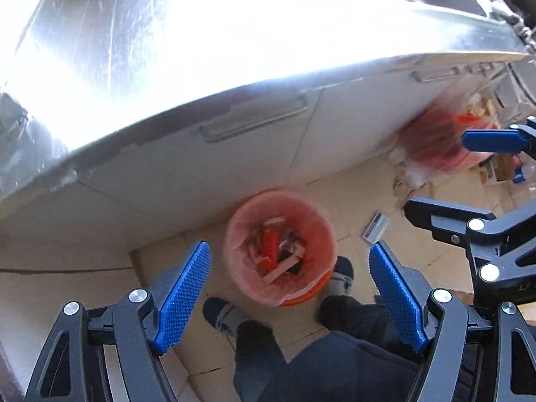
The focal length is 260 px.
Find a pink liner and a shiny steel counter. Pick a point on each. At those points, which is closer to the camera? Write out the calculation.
Pink liner: pixel (235, 242), depth ~ 67.6 cm
Shiny steel counter: pixel (251, 15), depth ~ 21.0 cm
Compare the depths: 21.0 < 67.6
Answer: shiny steel counter
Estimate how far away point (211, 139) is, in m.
0.269
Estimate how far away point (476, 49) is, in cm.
27.3
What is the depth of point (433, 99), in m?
0.504
